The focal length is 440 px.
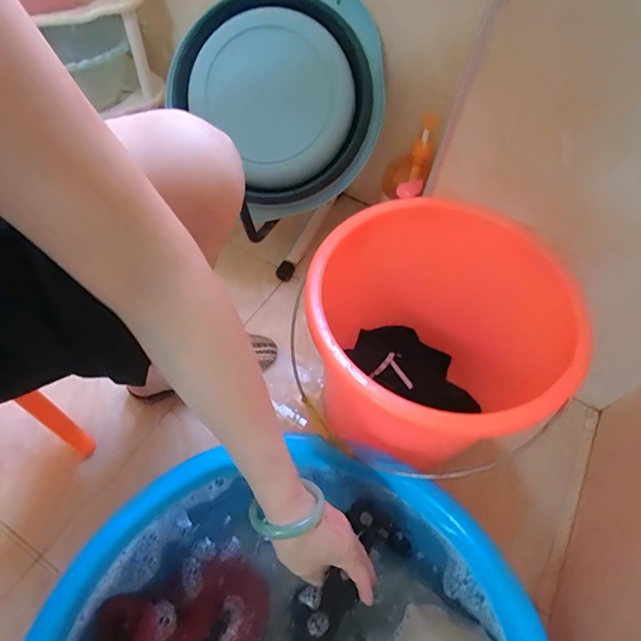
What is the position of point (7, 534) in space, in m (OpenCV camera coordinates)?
(-0.430, 0.294, 0.599)

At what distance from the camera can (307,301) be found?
0.481 metres

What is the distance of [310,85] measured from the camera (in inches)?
27.99

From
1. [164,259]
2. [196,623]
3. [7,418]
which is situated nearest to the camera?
[164,259]

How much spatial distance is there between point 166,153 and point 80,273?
0.154 metres

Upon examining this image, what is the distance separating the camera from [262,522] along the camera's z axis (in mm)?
375

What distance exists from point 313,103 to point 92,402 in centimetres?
60.1

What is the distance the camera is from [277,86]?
2.364 feet

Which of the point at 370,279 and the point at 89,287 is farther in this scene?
the point at 370,279

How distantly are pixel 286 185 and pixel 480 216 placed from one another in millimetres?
339

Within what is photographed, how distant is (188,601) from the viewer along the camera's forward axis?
44.7 cm

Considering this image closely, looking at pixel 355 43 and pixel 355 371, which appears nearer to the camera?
pixel 355 371

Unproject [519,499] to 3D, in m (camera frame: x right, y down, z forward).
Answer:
(0.333, 0.301, 0.731)

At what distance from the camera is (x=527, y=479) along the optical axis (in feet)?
2.421

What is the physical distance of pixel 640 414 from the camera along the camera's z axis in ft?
1.995

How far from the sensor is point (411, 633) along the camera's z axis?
1.451 ft

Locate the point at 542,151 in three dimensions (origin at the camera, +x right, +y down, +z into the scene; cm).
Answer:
(24.7, -18.8, 48.5)

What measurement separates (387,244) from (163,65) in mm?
766

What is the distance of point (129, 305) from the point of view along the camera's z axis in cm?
28.8

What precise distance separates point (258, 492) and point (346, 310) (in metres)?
0.405

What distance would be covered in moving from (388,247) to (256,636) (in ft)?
1.644

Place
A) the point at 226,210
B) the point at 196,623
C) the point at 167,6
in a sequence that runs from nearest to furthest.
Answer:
the point at 226,210 < the point at 196,623 < the point at 167,6

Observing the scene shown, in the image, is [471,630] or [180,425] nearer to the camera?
[471,630]
